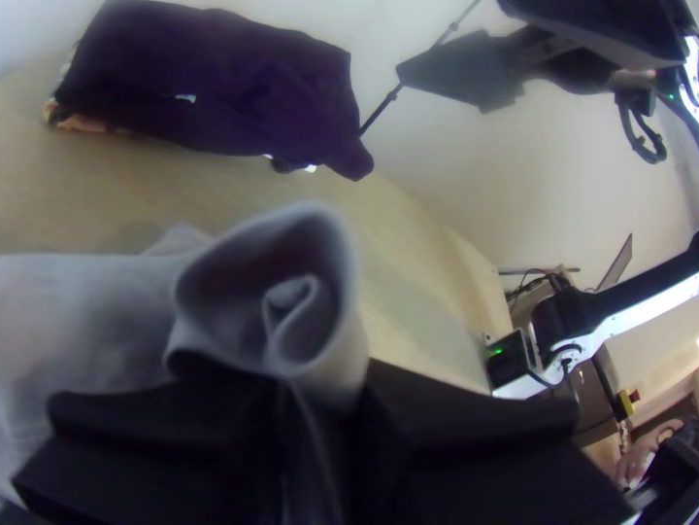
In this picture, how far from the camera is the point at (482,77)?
About 6 in

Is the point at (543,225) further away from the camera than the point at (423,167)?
Yep

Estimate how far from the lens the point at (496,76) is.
About 6 in

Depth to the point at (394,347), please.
About 11 in

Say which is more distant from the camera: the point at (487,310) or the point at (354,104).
The point at (487,310)

